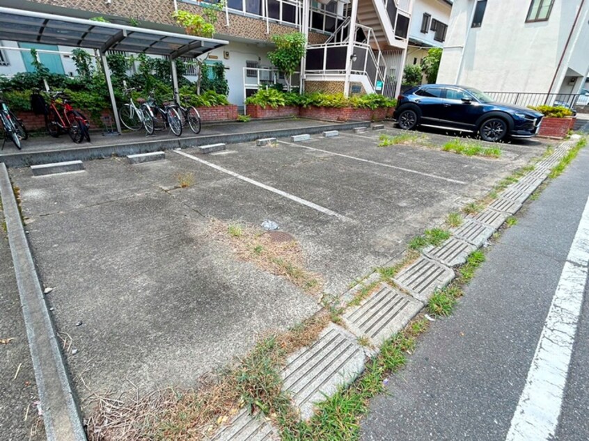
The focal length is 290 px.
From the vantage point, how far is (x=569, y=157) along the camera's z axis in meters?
7.09

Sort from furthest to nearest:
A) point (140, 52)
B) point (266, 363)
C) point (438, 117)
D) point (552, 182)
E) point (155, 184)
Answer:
point (438, 117) > point (140, 52) > point (552, 182) > point (155, 184) > point (266, 363)

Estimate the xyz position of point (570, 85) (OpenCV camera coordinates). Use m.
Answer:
(15.70, -7.66, 16.23)

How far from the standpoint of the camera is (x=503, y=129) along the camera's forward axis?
845cm

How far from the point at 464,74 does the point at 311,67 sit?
8.00m

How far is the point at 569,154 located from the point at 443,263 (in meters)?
7.71

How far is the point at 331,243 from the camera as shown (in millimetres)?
2969

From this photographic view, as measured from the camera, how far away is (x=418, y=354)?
182cm

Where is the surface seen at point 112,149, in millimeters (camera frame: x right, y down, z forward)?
(-3790, -1471, 5941)

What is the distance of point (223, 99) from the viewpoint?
987 centimetres

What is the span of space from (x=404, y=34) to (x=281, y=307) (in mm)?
16007

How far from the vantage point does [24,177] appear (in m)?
4.64

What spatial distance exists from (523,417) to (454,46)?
17.3 metres

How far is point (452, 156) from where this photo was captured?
6828 mm

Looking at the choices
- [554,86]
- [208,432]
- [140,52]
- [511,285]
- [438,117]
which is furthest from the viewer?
[554,86]

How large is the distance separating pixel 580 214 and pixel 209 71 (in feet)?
39.5

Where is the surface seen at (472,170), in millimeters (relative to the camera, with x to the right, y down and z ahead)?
(3594, -1006, 5766)

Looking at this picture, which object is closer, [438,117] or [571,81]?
[438,117]

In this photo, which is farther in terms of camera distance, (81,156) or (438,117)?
(438,117)

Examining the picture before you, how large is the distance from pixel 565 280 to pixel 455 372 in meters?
1.74

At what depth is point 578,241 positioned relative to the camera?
3.22 metres

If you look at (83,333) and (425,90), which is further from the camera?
(425,90)

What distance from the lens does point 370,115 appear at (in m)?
11.8
